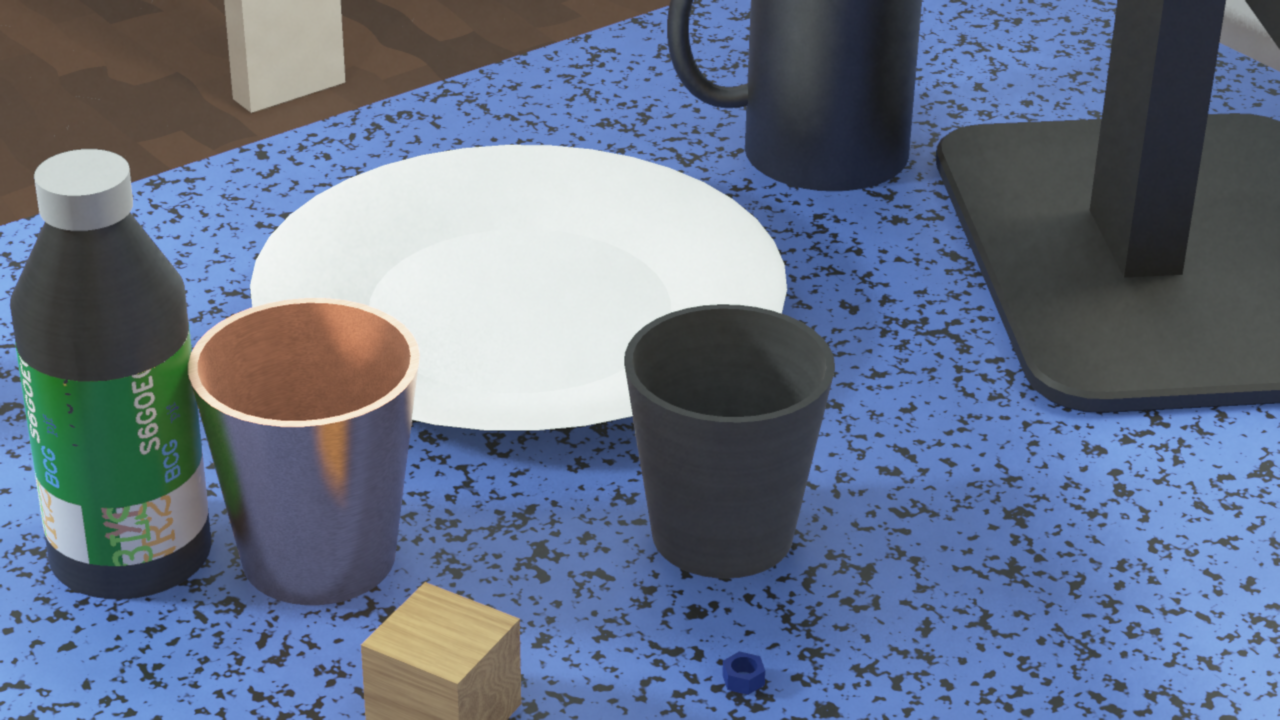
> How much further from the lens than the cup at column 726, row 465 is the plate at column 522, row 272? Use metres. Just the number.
0.197
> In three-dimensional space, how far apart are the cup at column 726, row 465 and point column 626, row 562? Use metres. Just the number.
0.067
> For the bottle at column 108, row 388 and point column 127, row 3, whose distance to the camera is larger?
point column 127, row 3
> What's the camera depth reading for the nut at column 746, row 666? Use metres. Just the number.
0.836
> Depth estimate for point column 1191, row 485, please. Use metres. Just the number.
0.928
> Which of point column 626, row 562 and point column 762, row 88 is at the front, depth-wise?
point column 626, row 562
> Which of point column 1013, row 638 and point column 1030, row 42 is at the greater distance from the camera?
point column 1030, row 42
